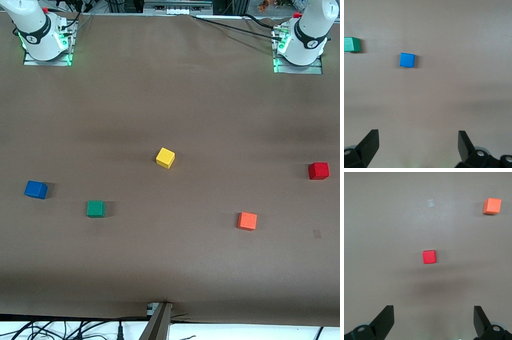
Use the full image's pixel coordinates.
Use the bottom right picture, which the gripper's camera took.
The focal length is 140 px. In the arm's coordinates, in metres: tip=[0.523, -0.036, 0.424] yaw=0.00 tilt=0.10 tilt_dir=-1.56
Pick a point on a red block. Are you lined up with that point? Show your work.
Red block: pixel (429, 256)
Going straight down, the gripper lands at: (440, 252)
Offset right in the image ≈ -0.042 m
Offset up in the image ≈ -0.007 m
Image right, in the arm's axes = (cos(yaw), sin(yaw)) = (cos(0.00), sin(0.00)) = (1.000, 0.000)
Image up, in the arm's axes = (-sin(yaw), cos(yaw)) = (0.000, 1.000)
Move = offset right × image right + offset up × image up = -0.042 × (1.000, 0.000) + (-0.007) × (0.000, 1.000) = (-0.042, -0.007) m
Goal = tip + move = (0.523, -0.036) + (-0.042, -0.007) = (0.481, -0.043) m
Length of the move = √((-0.042)² + (-0.007)²) = 0.043 m
Lined up (within 0.02 m)? 0.043 ≥ 0.02, so no
